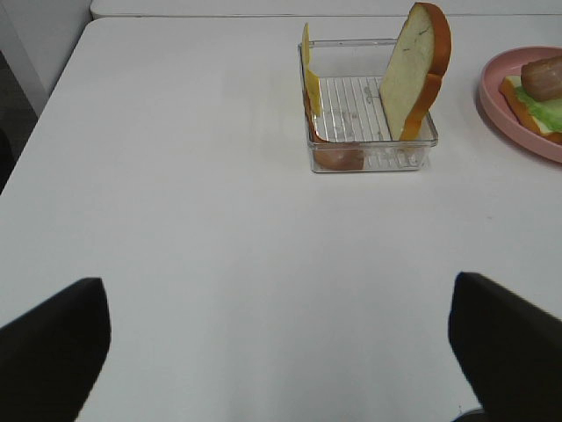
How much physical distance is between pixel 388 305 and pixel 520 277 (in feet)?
0.413

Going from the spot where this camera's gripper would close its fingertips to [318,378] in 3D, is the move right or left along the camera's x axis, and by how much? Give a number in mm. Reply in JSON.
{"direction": "right", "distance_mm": 30}

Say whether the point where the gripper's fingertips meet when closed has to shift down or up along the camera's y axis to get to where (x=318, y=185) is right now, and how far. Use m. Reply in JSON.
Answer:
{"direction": "up", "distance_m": 0.039}

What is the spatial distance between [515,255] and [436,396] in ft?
0.528

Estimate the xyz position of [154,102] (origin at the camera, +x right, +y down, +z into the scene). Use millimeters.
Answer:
(-158, -113, 552)

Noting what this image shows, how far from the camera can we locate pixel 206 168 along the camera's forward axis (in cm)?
48.0

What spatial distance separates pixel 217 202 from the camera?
0.449 meters

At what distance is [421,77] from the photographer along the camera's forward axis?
17.13 inches

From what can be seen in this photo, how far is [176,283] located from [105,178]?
6.19 inches

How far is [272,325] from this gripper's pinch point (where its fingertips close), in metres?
0.256

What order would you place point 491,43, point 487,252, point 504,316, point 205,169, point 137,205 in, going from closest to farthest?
point 504,316
point 487,252
point 137,205
point 205,169
point 491,43

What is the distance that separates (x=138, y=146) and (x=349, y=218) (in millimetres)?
255

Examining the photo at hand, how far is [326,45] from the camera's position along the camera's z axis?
57.9 centimetres

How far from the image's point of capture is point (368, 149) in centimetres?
45.2

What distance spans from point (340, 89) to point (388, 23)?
18.7 cm

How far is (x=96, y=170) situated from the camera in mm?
477

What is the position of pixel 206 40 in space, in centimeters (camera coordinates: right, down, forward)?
(-10.8, -22.5, 64.8)

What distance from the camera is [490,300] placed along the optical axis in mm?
102

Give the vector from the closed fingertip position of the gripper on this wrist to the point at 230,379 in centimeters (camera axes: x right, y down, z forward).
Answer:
(-3.8, 11.3, 21.5)

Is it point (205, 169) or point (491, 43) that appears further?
point (491, 43)

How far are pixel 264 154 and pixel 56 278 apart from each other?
242 millimetres

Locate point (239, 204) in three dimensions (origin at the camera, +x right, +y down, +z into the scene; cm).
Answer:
(-4.2, 1.3, 44.8)

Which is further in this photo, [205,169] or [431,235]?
[205,169]

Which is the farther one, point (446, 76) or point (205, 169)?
point (446, 76)

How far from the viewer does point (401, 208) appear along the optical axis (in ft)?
1.461

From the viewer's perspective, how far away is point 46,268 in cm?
39.7

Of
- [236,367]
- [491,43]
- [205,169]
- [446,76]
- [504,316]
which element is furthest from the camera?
[491,43]
